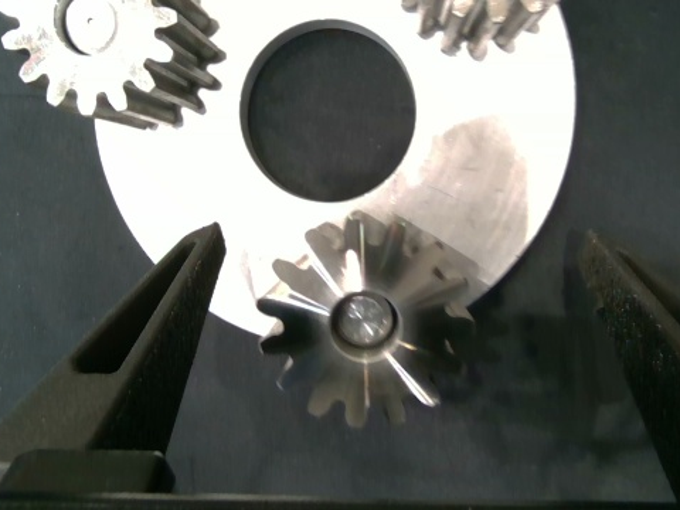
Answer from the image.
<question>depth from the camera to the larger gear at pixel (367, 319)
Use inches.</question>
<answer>4.1 in</answer>
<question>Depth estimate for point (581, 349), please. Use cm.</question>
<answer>14.0 cm</answer>
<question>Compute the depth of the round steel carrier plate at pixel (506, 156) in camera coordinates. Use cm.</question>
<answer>12.9 cm</answer>
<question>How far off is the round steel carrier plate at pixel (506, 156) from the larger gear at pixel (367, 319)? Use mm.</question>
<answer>64 mm</answer>
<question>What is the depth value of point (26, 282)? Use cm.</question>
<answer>15.4 cm</answer>
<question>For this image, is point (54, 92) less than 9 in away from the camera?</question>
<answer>yes</answer>
